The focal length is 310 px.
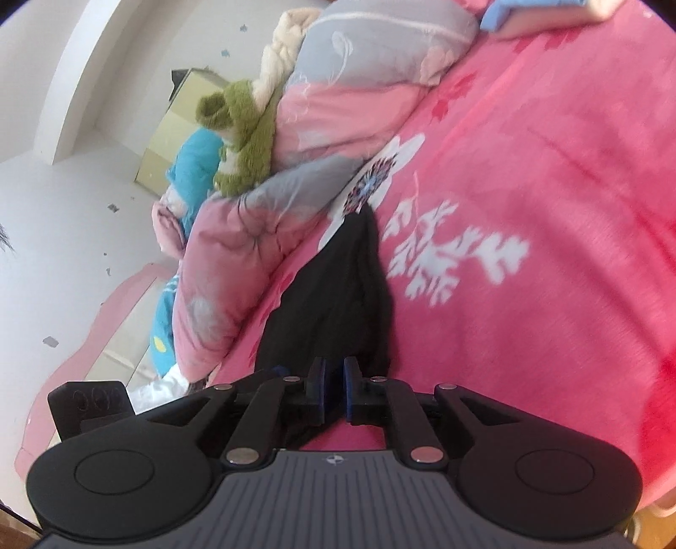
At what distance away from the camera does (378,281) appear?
23.6cm

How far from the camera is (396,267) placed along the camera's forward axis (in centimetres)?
23.5

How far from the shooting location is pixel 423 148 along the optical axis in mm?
356

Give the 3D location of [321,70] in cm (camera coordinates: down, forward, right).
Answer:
(-36.8, 43.7, -2.4)

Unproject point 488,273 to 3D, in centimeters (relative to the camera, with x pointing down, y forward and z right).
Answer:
(-0.8, 14.7, 7.7)

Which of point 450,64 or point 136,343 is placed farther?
point 136,343

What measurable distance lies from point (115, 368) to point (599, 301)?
60.56 inches

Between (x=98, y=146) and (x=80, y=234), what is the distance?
48.49 inches

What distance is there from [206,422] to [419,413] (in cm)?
5.4

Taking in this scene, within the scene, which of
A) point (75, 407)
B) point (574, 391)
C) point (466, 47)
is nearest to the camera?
point (574, 391)

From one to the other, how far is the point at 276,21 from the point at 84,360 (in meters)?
2.609

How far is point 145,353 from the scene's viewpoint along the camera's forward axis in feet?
4.176

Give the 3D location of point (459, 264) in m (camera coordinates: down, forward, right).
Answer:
(-0.015, 0.171, 0.071)

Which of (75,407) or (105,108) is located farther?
(105,108)

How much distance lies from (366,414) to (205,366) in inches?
26.71

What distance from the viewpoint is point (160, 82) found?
1.997 metres

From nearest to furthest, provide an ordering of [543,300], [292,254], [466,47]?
[543,300] < [466,47] < [292,254]

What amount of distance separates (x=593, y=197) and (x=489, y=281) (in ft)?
0.227

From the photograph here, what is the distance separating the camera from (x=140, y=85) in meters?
1.990

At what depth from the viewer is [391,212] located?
31.8 centimetres

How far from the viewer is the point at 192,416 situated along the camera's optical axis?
75 mm

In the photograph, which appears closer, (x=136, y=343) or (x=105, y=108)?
(x=136, y=343)

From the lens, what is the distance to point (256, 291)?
63.8cm
